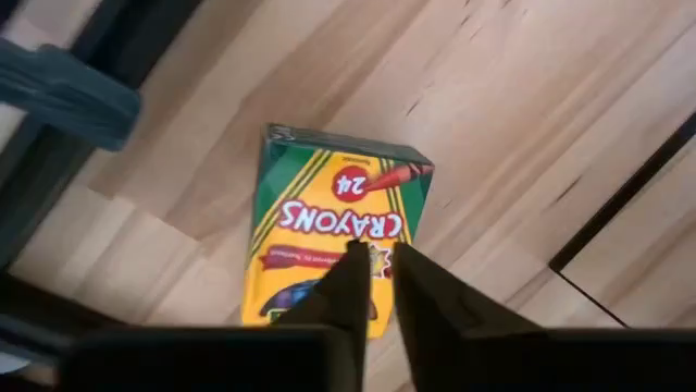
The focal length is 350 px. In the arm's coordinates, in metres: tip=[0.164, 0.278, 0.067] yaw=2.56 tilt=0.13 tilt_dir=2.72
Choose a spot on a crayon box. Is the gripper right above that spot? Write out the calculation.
Crayon box: at (342, 184)
Spot straight below the gripper: (360, 207)
Error right in the picture: about -0.008 m
Error up in the picture: about 0.010 m
Picture right, in the arm's axes = (cos(yaw), sin(yaw)) = (cos(2.56), sin(2.56)) = (-0.836, 0.549)
Picture up, in the arm's axes = (-sin(yaw), cos(yaw)) = (-0.549, -0.836)
Move = error right * picture right + error up * picture up = -0.008 * (-0.836, 0.549) + 0.010 * (-0.549, -0.836) = (0.001, -0.013) m
New position = tip + move = (0.164, 0.278) + (0.001, -0.013) = (0.165, 0.265) m
Distance to move = sqrt(0.001^2 + (-0.013)^2) = 0.013 m
Lined up (within 0.02 m)? 0.013 < 0.02, so yes
